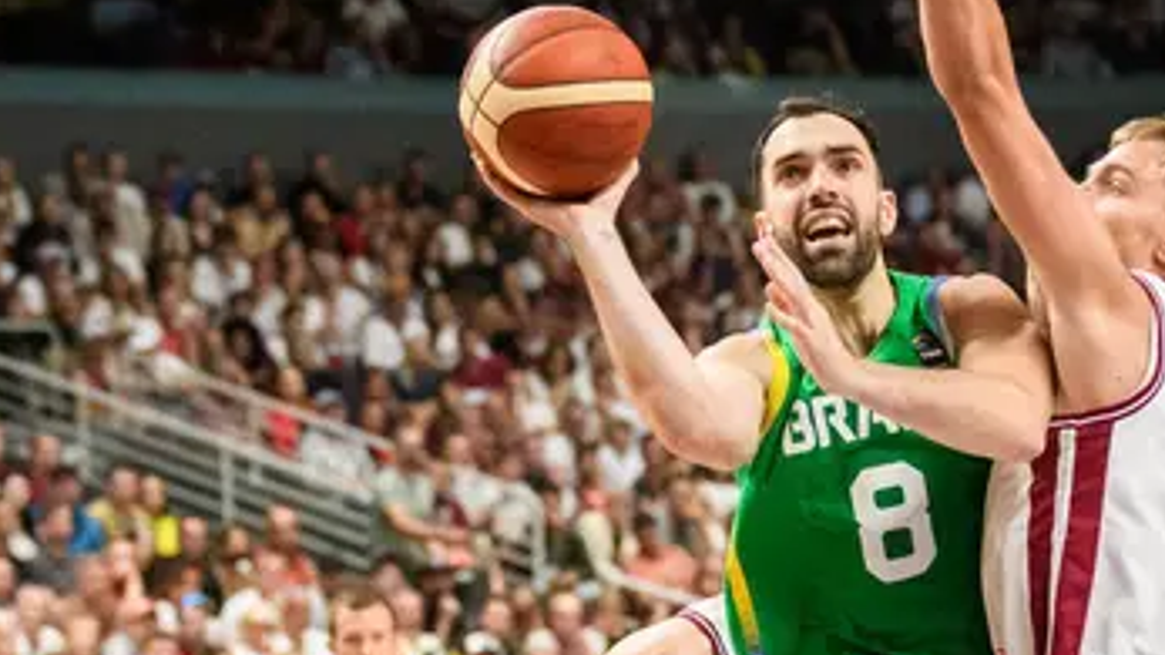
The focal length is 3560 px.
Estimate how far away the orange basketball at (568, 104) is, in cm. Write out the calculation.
Edge pixels: (555, 5), (555, 204)
True span ≈ 30.7 cm
Span in pixels = 204 - 5 = 199 px
Distance from the camera = focal length × true span / span in pixels = 3560 × 30.7 / 199 = 549.2 cm
